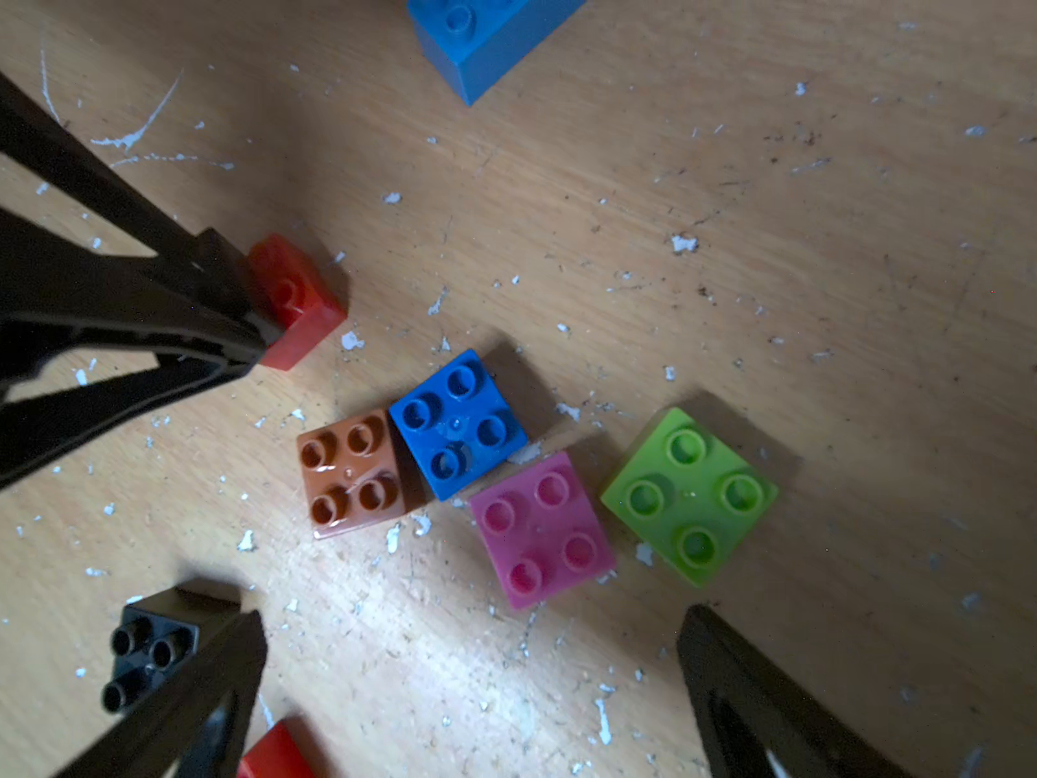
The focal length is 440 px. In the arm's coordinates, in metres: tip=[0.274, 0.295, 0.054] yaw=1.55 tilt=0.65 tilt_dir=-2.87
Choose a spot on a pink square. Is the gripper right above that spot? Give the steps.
Pink square: at (537, 520)
Where the gripper would land: (493, 577)
Gap right in the picture ≈ 0.015 m
Gap up in the picture ≈ 0.020 m
Picture right, in the arm's axes = (cos(yaw), sin(yaw)) = (cos(1.55), sin(1.55)) = (0.021, 1.000)
Picture up, in the arm's axes = (-sin(yaw), cos(yaw)) = (-1.000, 0.021)
Move = gap right * picture right + gap up * picture up = 0.015 * (0.021, 1.000) + 0.020 * (-1.000, 0.021) = (-0.020, 0.015) m
Goal = tip + move = (0.274, 0.295) + (-0.020, 0.015) = (0.254, 0.310) m
Length of the move = sqrt((-0.020)^2 + 0.015^2) = 0.025 m
Lined up (within 0.02 m)? 0.025 >= 0.02, so no
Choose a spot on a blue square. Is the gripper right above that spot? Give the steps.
Blue square: at (455, 419)
Where the gripper would land: (493, 577)
Gap right in the picture ≈ -0.009 m
Gap up in the picture ≈ 0.046 m
Picture right, in the arm's axes = (cos(yaw), sin(yaw)) = (cos(1.55), sin(1.55)) = (0.021, 1.000)
Picture up, in the arm's axes = (-sin(yaw), cos(yaw)) = (-1.000, 0.021)
Move = gap right * picture right + gap up * picture up = -0.009 * (0.021, 1.000) + 0.046 * (-1.000, 0.021) = (-0.046, -0.008) m
Goal = tip + move = (0.274, 0.295) + (-0.046, -0.008) = (0.228, 0.287) m
Length of the move = sqrt((-0.046)^2 + (-0.008)^2) = 0.047 m
Lined up (within 0.02 m)? 0.047 >= 0.02, so no
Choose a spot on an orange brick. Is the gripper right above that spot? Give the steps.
Orange brick: at (360, 490)
Where the gripper would land: (493, 577)
Gap right in the picture ≈ -0.037 m
Gap up in the picture ≈ 0.026 m
Picture right, in the arm's axes = (cos(yaw), sin(yaw)) = (cos(1.55), sin(1.55)) = (0.021, 1.000)
Picture up, in the arm's axes = (-sin(yaw), cos(yaw)) = (-1.000, 0.021)
Move = gap right * picture right + gap up * picture up = -0.037 * (0.021, 1.000) + 0.026 * (-1.000, 0.021) = (-0.027, -0.036) m
Goal = tip + move = (0.274, 0.295) + (-0.027, -0.036) = (0.247, 0.259) m
Length of the move = sqrt((-0.027)^2 + (-0.036)^2) = 0.045 m
Lined up (within 0.02 m)? 0.045 >= 0.02, so no
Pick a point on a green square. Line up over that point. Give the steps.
Green square: at (684, 493)
Where the gripper would land: (493, 577)
Gap right in the picture ≈ 0.052 m
Gap up in the picture ≈ 0.028 m
Picture right, in the arm's axes = (cos(yaw), sin(yaw)) = (cos(1.55), sin(1.55)) = (0.021, 1.000)
Picture up, in the arm's axes = (-sin(yaw), cos(yaw)) = (-1.000, 0.021)
Move = gap right * picture right + gap up * picture up = 0.052 * (0.021, 1.000) + 0.028 * (-1.000, 0.021) = (-0.027, 0.053) m
Goal = tip + move = (0.274, 0.295) + (-0.027, 0.053) = (0.247, 0.348) m
Length of the move = sqrt((-0.027)^2 + 0.053^2) = 0.059 m
Lined up before the move (within 0.02 m)? 0.059 >= 0.02, so no
